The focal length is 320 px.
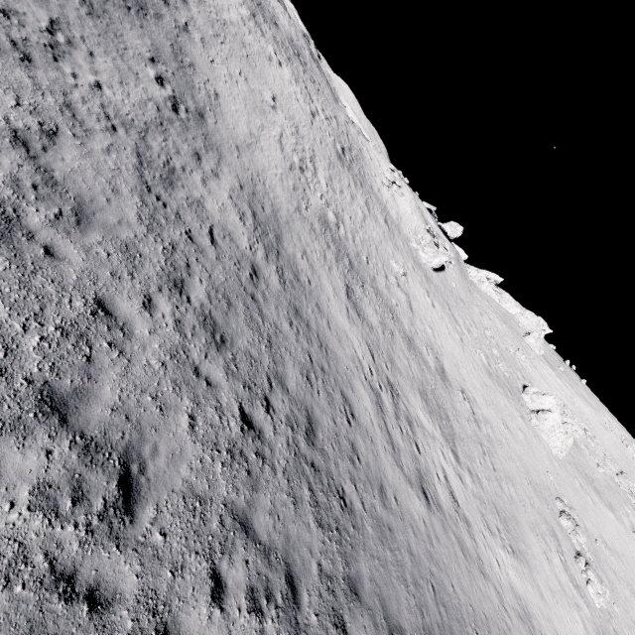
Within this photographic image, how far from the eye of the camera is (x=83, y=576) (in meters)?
4.30

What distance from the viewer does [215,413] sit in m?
7.42

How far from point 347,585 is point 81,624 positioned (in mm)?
6186

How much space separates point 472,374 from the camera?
29094 mm

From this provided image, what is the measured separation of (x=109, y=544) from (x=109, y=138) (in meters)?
9.88

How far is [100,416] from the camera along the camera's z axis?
17.8 feet

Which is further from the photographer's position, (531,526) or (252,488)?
(531,526)

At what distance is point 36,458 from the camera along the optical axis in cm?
450

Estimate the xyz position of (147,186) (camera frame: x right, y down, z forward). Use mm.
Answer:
(-5033, -3888, 9391)

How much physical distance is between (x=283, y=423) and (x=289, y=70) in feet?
106

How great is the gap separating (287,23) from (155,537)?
174 feet

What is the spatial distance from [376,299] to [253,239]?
39.8 ft

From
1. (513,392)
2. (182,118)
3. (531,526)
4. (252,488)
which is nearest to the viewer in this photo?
(252,488)

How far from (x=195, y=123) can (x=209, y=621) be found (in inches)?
625

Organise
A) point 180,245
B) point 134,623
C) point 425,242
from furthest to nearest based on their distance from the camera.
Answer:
point 425,242
point 180,245
point 134,623

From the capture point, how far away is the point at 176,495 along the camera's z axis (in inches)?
228

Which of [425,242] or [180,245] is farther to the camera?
[425,242]

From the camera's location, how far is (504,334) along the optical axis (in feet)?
146

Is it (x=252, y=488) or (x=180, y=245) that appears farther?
(x=180, y=245)

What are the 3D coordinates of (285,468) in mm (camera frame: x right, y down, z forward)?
(-845, 3965, 8320)

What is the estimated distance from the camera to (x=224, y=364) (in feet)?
27.7

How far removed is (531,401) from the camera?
33.9 m

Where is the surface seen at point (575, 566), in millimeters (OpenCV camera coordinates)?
(18049, 17356, 22172)
